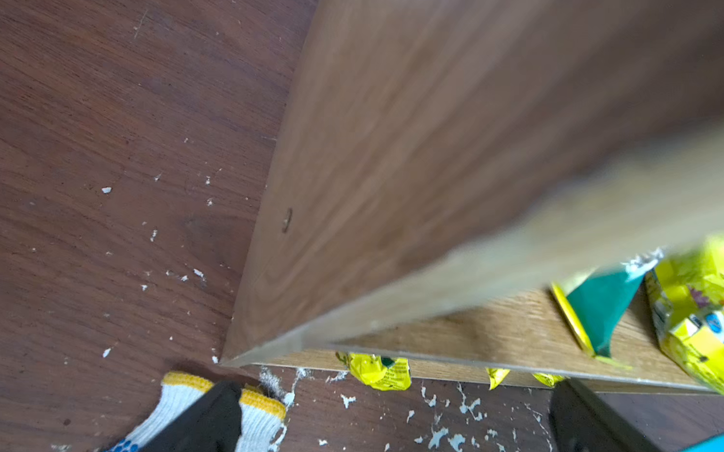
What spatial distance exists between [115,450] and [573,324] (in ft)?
0.791

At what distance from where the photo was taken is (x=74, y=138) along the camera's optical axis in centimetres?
23.2

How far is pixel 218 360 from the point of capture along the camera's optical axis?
229mm

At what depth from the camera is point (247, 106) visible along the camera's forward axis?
0.961ft

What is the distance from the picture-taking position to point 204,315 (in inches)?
9.18

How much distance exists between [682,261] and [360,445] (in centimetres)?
23.4

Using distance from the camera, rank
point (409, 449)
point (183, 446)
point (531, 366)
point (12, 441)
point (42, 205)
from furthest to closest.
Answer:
point (409, 449)
point (42, 205)
point (12, 441)
point (531, 366)
point (183, 446)

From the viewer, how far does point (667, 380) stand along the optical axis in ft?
0.507

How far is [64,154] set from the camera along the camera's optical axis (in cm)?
22.7

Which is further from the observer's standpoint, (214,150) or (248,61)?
(248,61)

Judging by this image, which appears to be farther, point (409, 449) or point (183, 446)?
point (409, 449)

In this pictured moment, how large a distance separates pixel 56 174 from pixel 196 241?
9.0 cm

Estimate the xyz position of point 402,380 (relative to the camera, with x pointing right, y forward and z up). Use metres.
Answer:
(0.029, 0.229, -0.098)

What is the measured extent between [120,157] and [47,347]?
11.4cm

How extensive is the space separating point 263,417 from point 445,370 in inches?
5.72

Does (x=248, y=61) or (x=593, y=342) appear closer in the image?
(x=593, y=342)

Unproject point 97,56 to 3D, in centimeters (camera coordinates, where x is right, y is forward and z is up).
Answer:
(-19.6, 25.3, 11.9)

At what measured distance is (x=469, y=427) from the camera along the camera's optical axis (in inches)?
11.46

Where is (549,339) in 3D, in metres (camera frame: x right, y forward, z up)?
(0.078, 0.133, -0.044)

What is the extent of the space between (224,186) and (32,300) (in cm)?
12.0

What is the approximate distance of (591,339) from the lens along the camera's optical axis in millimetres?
136

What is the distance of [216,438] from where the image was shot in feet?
0.282

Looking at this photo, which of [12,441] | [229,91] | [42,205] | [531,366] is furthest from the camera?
[229,91]
